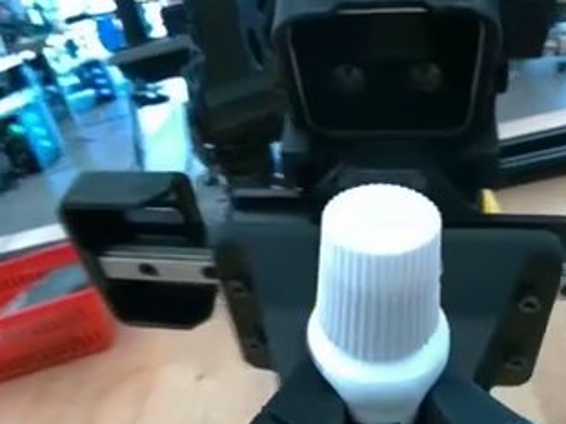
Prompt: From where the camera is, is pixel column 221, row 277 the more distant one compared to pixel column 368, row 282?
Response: yep

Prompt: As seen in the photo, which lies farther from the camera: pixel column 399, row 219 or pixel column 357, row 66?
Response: pixel column 357, row 66

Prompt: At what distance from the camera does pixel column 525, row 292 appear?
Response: around 13.5 centimetres

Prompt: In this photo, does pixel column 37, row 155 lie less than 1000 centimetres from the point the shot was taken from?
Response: yep

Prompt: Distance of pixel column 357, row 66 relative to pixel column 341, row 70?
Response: around 0.4 centimetres

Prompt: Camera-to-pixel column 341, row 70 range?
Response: around 14.2 centimetres

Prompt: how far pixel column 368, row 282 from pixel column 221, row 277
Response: around 7.3 centimetres

